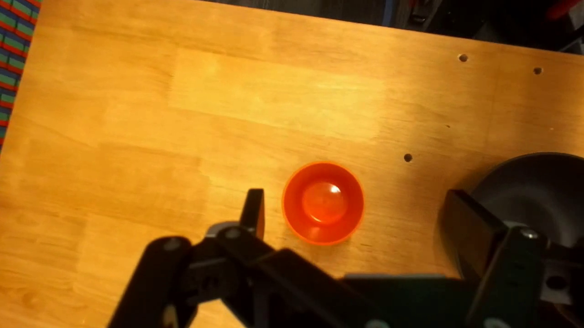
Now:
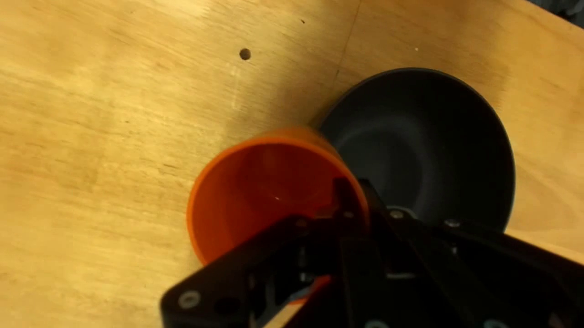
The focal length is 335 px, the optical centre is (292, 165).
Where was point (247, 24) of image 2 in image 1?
[406, 136]
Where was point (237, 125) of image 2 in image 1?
[408, 210]
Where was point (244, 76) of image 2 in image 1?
[409, 173]
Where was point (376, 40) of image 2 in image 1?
[512, 128]
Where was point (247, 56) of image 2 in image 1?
[409, 159]
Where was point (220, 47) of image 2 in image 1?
[389, 155]
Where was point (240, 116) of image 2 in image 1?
[410, 203]
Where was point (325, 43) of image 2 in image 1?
[468, 139]
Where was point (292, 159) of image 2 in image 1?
hidden
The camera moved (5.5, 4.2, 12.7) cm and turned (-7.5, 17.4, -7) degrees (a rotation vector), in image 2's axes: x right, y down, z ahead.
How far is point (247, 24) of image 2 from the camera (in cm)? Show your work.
In image 1: (406, 136)
Lens distortion: small
Without the rotation = (406, 136) rotated by (7.5, -17.4, 7) degrees = (306, 101)
Disparity in y = 101 - 24 = 77 px
Pixels from centre = 101 - 165 = -64 px
Depth = (focal length · move down - pixels from centre · move ahead) / disparity = (335 · 4.2 - (-64) · 12.7) / 77 = (1407 - (-812.8)) / 77 = 2219.8 / 77 = 28.8 cm
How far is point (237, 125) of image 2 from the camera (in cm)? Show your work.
In image 1: (408, 210)
Lens distortion: small
Without the rotation = (408, 210) rotated by (7.5, -17.4, 7) degrees = (298, 171)
Disparity in x = 298 - 237 = 61 px
Pixels from centre = 298 - 292 = 6 px
Depth = (focal length · move right - pixels from centre · move ahead) / disparity = (335 · 5.5 - 6 · 12.7) / 61 = (1842.5 - 76.2) / 61 = 1766.3 / 61 = 29.0 cm
